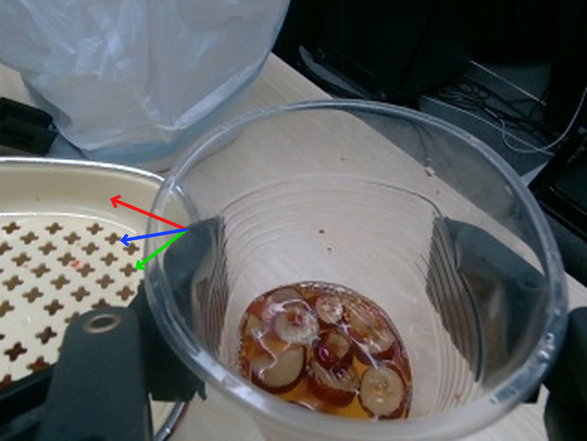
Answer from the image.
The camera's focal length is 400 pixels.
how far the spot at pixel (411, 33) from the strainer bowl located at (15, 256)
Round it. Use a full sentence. The strainer bowl located at (15, 256) lies at a distance from the spot at pixel (411, 33) of about 173 centimeters.
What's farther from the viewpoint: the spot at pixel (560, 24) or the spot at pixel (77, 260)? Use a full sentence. Looking at the spot at pixel (560, 24) and the spot at pixel (77, 260), the one further back is the spot at pixel (560, 24).
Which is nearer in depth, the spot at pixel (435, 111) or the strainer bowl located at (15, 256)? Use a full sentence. Of the two, the spot at pixel (435, 111) and the strainer bowl located at (15, 256), the one nearest the camera is the strainer bowl located at (15, 256).
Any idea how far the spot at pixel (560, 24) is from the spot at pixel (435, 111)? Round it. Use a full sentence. A string stretched from the spot at pixel (560, 24) to the spot at pixel (435, 111) would measure 60 centimeters.
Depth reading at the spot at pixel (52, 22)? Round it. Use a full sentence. The camera sees the spot at pixel (52, 22) at a depth of 24 centimeters.
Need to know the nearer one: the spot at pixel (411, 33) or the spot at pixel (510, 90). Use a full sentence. Of the spot at pixel (411, 33) and the spot at pixel (510, 90), the shallower in depth is the spot at pixel (411, 33).
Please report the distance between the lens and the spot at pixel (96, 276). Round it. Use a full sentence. The spot at pixel (96, 276) has a depth from the camera of 18 centimeters.
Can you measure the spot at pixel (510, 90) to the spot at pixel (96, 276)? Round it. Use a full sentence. A straight line from the spot at pixel (510, 90) to the spot at pixel (96, 276) would be 246 centimeters long.
